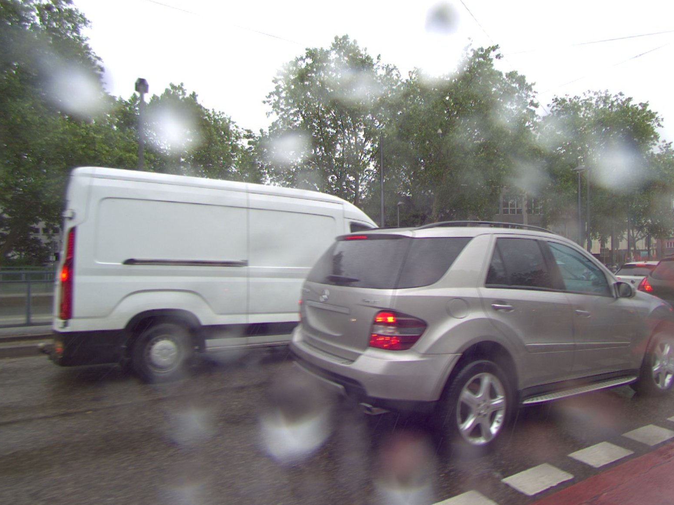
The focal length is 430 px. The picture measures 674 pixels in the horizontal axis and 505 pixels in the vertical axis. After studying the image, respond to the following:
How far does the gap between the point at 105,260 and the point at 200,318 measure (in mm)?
1236

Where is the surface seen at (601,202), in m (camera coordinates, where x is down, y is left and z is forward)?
(-5.46, -29.88, 47.41)

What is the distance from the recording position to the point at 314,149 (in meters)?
5.89

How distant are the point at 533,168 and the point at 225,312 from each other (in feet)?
163

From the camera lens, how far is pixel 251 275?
5614 mm

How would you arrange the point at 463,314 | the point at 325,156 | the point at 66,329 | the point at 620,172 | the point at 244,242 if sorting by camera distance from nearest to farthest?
the point at 463,314, the point at 66,329, the point at 244,242, the point at 325,156, the point at 620,172

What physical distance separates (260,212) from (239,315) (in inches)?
52.7

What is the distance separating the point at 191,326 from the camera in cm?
524

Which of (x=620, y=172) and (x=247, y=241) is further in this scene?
(x=620, y=172)

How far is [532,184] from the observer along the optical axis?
4797 cm

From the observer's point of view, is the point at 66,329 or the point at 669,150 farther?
the point at 669,150

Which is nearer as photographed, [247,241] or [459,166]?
[247,241]

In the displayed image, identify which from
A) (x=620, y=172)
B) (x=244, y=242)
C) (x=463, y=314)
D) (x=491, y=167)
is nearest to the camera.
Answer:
(x=463, y=314)

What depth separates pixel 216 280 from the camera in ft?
17.5

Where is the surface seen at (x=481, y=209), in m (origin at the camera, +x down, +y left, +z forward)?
(-4.71, -16.53, 48.47)

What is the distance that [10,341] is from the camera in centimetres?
688

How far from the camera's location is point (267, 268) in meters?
5.73

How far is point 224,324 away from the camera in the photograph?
5.43 m

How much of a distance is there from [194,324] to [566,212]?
55642 mm

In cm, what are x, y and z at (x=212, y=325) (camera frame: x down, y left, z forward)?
(88, 154, 533)

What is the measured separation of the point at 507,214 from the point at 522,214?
7.54ft

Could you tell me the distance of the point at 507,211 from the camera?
63.1 meters

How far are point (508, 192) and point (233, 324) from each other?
57.2m
